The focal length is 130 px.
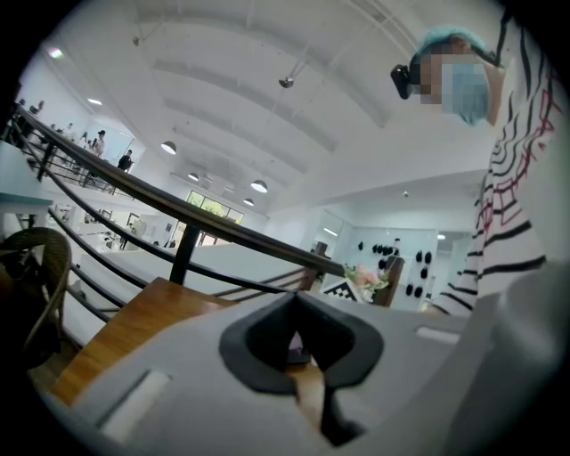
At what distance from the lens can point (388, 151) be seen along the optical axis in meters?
1.871

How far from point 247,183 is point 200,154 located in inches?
100.77

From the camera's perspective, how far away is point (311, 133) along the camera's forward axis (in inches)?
134.04

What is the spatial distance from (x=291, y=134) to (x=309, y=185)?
1.700 metres

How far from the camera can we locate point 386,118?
6.982 feet

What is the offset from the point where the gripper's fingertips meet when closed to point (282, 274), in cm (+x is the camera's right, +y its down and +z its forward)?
(-15.3, 80.0, 222.1)

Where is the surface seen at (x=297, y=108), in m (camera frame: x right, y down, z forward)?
(0.157, -3.077, 2.801)

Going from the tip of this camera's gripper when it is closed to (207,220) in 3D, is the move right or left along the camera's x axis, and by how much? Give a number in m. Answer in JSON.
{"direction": "left", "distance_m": 0.357}

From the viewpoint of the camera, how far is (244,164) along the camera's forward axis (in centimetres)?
518.6

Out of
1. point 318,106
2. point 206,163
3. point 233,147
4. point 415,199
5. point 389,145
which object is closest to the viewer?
point 389,145

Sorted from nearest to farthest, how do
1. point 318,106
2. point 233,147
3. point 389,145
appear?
point 389,145 → point 318,106 → point 233,147

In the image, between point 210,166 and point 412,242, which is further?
point 210,166

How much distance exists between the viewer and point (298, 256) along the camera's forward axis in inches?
27.84

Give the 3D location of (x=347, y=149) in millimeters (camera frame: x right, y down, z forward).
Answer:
(1499, -2066, 3109)

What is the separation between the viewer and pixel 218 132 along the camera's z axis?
3975 mm

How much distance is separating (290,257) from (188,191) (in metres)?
6.952

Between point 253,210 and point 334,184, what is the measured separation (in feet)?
15.593

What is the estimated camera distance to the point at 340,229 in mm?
4827

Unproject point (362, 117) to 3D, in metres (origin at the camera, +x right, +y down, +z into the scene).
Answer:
(1.657, -2.575, 2.399)

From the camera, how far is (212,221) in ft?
1.713

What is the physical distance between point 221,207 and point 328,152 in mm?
5259

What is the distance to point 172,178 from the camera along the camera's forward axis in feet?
16.170

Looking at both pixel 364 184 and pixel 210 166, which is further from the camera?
pixel 210 166

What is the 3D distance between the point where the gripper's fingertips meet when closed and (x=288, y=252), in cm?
57.5

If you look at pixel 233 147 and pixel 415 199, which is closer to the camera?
pixel 415 199

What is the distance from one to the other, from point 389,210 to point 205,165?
8.058 meters

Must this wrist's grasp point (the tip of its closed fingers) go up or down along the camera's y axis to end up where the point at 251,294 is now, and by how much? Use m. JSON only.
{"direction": "down", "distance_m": 1.001}
